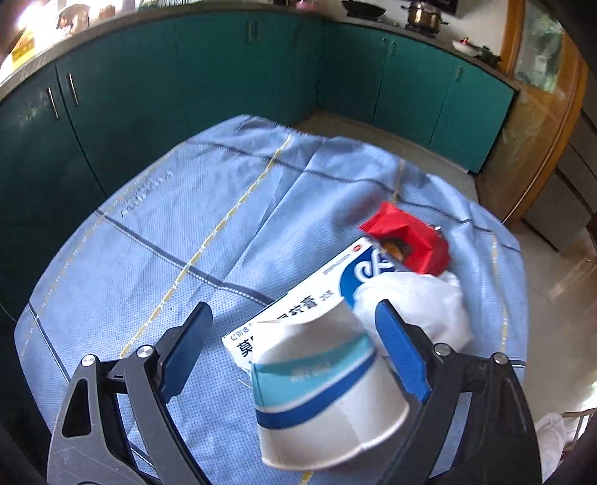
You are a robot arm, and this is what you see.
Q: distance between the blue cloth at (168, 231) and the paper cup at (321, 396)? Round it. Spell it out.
twenty centimetres

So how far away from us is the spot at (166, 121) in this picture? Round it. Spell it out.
fifty-eight centimetres

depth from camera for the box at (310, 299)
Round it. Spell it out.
fifteen centimetres

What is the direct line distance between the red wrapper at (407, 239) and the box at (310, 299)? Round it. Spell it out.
ten centimetres

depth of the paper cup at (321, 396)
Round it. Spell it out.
nine centimetres

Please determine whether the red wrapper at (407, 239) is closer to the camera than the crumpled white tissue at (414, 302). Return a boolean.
false

